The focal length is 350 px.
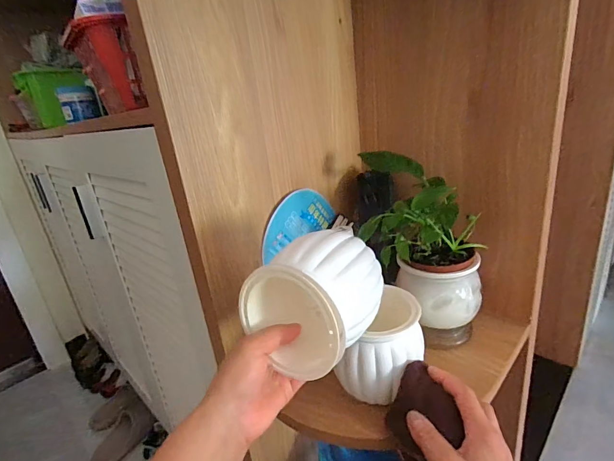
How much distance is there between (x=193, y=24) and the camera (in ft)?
1.235

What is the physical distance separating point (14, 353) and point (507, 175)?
184.8 cm

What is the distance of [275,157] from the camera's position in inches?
19.22

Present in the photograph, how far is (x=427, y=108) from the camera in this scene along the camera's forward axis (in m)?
0.523

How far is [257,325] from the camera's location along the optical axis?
329mm

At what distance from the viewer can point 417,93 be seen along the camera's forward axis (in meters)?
0.526

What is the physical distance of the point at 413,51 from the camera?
511mm

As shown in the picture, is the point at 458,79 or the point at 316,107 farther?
the point at 316,107

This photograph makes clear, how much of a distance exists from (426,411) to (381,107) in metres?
0.438

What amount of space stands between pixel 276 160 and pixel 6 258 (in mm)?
1402

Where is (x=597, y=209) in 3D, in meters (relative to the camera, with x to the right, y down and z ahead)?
(0.898, -0.064, 1.092)

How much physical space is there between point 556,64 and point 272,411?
0.472 metres

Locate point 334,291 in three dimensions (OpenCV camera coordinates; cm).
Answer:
(2.3, 5.1, 29.3)

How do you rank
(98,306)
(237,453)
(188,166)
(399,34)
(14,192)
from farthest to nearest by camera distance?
(14,192), (98,306), (399,34), (188,166), (237,453)

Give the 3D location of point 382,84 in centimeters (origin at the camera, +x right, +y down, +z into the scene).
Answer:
(12.0, -23.0, 55.8)

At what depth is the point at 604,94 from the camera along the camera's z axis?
0.975m

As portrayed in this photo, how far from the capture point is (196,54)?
384mm

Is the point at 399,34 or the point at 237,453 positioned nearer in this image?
the point at 237,453

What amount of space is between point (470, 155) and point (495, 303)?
21.7 centimetres

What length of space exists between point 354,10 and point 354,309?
47.2 centimetres

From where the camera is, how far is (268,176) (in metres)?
0.484

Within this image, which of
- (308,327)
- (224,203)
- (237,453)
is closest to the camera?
(237,453)

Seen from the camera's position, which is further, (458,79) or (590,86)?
(590,86)
